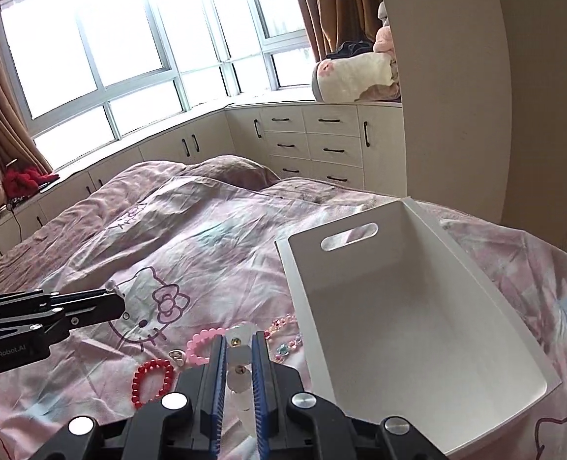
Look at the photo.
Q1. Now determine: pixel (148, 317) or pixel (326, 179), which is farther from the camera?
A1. pixel (326, 179)

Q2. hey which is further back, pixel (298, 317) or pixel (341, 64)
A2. pixel (341, 64)

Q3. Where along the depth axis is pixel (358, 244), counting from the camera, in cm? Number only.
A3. 38.9

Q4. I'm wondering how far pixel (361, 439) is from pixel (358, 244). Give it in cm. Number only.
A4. 33.6

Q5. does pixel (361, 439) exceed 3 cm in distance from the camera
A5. Yes.

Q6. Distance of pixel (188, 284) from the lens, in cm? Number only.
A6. 45.9

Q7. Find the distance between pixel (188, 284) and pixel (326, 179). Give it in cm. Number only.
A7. 142.7

